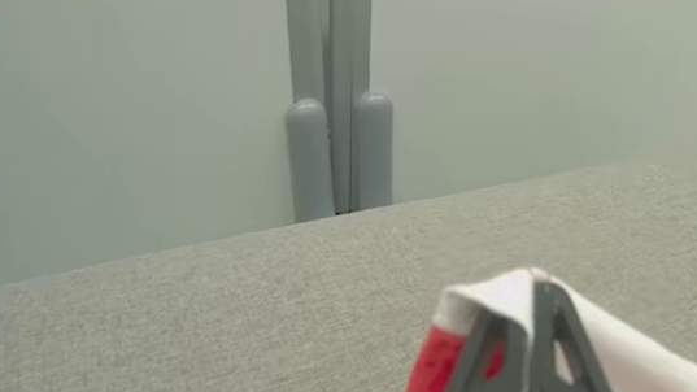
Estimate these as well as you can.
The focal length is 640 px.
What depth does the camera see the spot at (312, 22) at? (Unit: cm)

62.3cm.

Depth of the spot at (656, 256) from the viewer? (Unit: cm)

29.3cm.

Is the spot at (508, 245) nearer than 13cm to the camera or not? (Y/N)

N.

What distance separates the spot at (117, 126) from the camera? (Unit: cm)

62.3cm.

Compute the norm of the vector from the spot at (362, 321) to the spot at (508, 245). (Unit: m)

0.088m.

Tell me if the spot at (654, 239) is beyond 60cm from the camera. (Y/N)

N.

